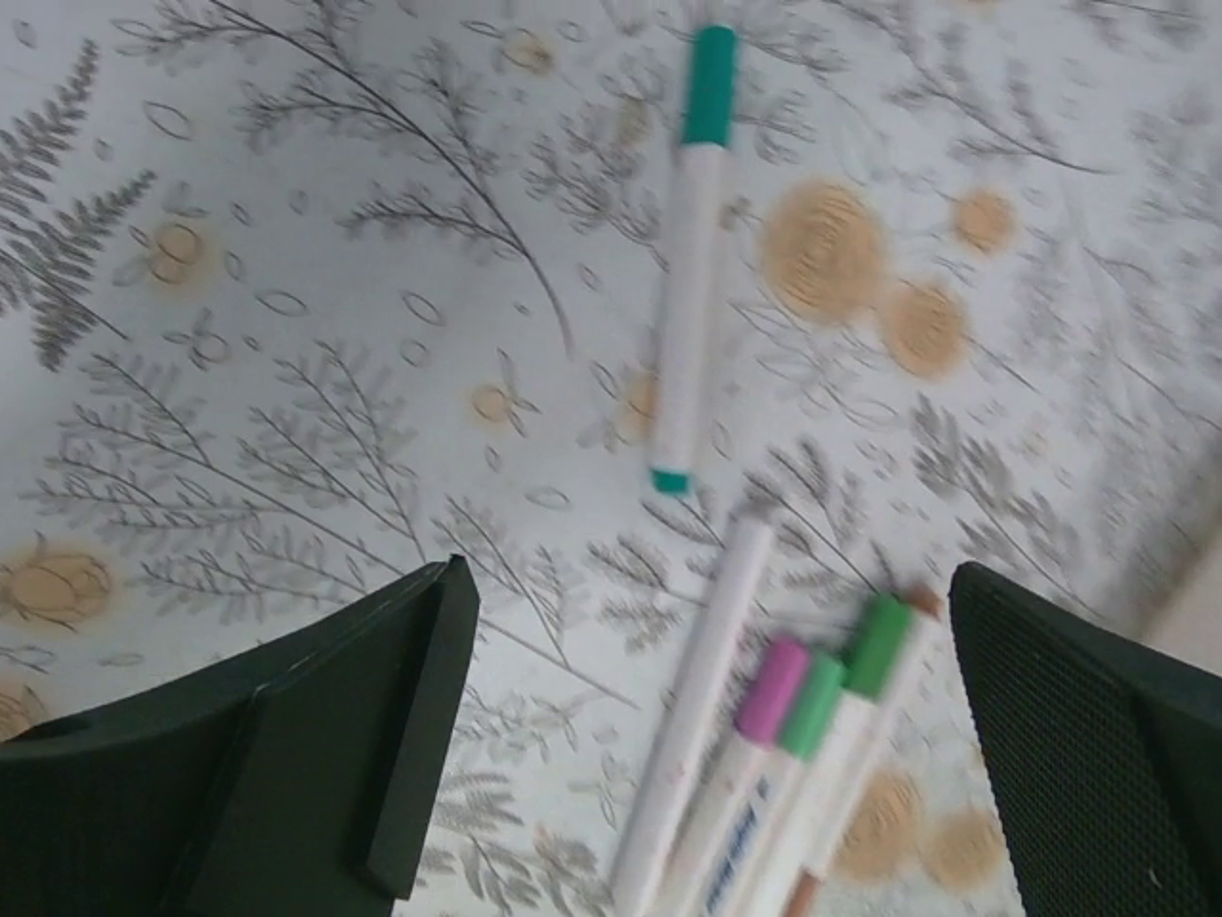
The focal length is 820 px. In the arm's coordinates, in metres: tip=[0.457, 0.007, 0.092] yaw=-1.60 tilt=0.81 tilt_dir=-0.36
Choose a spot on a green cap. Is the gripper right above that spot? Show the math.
Green cap: pixel (711, 90)
Where the gripper would land: (615, 502)
Offset right in the picture: about 0.025 m
Offset up in the picture: about 0.109 m
Picture right, in the arm's axes = (cos(yaw), sin(yaw)) = (cos(-1.60), sin(-1.60)) = (-0.029, -1.000)
Picture up, in the arm's axes = (-sin(yaw), cos(yaw)) = (1.000, -0.029)
Move = offset right * picture right + offset up * picture up = 0.025 * (-0.029, -1.000) + 0.109 * (1.000, -0.029) = (0.108, -0.028) m
Goal = tip + move = (0.457, 0.007) + (0.108, -0.028) = (0.565, -0.021) m
Length of the move = sqrt(0.108^2 + (-0.028)^2) = 0.112 m
Lined up (within 0.02 m)? 0.112 >= 0.02, so no
